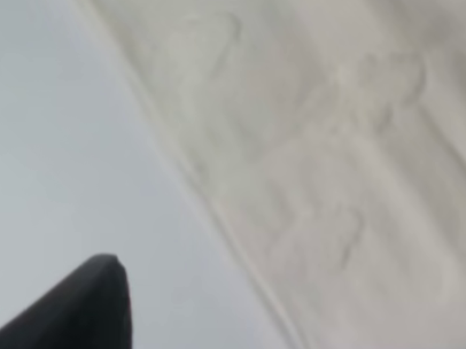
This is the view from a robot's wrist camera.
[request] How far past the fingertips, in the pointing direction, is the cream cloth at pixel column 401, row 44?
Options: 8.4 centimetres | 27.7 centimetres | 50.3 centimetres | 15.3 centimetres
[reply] 15.3 centimetres
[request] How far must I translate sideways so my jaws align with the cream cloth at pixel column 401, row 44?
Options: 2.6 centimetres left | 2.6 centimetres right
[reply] 2.6 centimetres right
